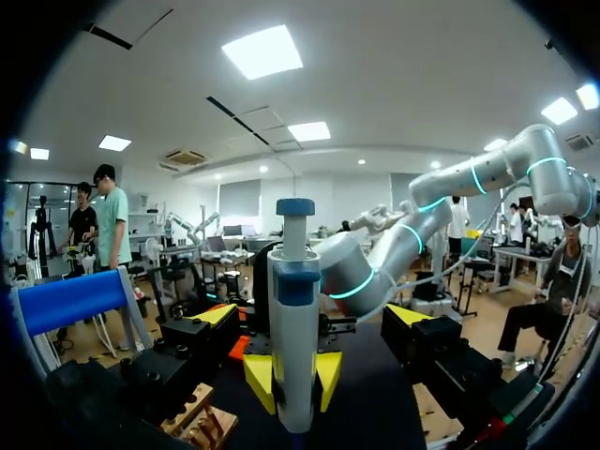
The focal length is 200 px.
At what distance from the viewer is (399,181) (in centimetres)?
491.5

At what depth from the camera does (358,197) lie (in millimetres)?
5070

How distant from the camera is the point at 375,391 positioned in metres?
0.305

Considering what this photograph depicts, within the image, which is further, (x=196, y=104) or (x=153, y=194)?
(x=153, y=194)

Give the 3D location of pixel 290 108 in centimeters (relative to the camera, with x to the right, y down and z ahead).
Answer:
(-25.2, -164.8, 221.3)

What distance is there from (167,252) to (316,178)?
404.6 cm

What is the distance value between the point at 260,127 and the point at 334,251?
2977 millimetres

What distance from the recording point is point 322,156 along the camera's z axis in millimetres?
3851

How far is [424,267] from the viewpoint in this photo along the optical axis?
417.1 centimetres

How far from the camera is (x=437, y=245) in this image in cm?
202.4

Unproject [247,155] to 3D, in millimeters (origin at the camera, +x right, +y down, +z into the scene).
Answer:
(-1316, -1678, 3823)

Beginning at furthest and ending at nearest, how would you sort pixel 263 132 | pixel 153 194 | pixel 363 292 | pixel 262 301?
pixel 153 194 > pixel 263 132 > pixel 363 292 > pixel 262 301

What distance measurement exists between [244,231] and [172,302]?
4633 mm

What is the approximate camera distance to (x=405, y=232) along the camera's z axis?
432 mm

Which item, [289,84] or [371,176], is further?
[371,176]

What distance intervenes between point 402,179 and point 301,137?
324.3 cm

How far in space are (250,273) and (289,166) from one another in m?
2.672

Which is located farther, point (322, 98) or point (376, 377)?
point (322, 98)

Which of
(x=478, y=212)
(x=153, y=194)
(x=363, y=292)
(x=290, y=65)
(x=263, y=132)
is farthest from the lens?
(x=478, y=212)

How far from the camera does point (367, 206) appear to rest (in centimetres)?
502.8

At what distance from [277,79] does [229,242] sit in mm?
4887

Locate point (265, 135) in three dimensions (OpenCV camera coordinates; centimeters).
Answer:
(-73.4, -166.9, 300.1)

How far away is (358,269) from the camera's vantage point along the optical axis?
0.349m
